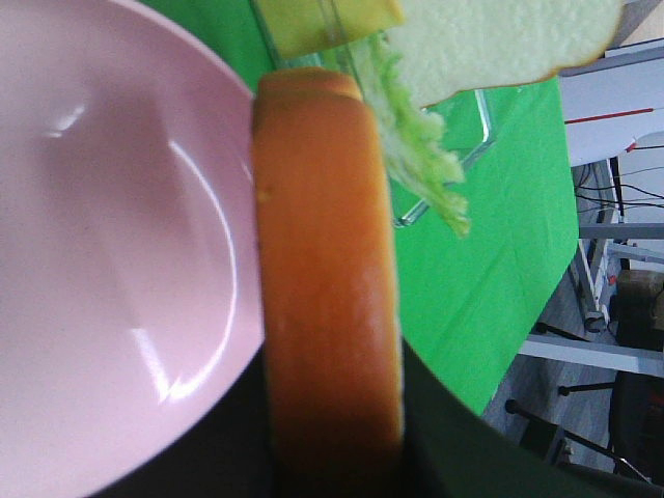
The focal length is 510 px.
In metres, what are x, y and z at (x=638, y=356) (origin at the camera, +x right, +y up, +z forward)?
(1.003, -0.423, 1.681)

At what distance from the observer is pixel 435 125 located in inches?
7.47

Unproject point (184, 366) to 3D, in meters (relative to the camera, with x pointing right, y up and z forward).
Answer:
(-0.060, -0.058, 0.212)

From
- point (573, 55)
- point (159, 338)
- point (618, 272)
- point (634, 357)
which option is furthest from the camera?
point (618, 272)

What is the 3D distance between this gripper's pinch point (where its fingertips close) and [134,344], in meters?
0.107

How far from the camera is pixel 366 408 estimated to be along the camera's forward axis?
0.225 feet

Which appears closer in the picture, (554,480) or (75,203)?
(554,480)

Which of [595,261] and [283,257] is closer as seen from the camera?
[283,257]

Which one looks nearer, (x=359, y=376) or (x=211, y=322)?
(x=359, y=376)

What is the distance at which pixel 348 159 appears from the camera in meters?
0.069

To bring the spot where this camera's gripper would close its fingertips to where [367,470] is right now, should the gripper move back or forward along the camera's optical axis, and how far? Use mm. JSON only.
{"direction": "back", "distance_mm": 51}

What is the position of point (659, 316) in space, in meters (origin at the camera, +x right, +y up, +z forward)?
(2.054, -0.566, 3.224)

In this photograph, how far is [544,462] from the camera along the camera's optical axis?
0.224 feet

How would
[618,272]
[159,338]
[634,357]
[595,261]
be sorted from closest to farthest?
[159,338] < [634,357] < [595,261] < [618,272]

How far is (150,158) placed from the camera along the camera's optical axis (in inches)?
7.84

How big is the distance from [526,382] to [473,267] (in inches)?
88.46

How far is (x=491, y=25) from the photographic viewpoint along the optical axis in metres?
0.293

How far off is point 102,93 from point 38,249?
0.191ft

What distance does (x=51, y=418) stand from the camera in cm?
17.3

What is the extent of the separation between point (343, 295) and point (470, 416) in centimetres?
3.1

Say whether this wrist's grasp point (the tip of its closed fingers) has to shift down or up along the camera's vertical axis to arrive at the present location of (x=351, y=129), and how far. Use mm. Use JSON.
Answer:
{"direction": "up", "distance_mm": 45}

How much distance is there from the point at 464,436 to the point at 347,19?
0.192m

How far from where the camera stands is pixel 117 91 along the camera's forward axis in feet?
0.613

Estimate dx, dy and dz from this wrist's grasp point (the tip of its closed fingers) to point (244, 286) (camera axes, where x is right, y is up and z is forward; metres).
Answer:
(-0.038, 0.004, 0.110)

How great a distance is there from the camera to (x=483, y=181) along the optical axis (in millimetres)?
445

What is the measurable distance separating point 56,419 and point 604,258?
11.963 ft

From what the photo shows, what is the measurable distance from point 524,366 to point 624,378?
15.71 inches
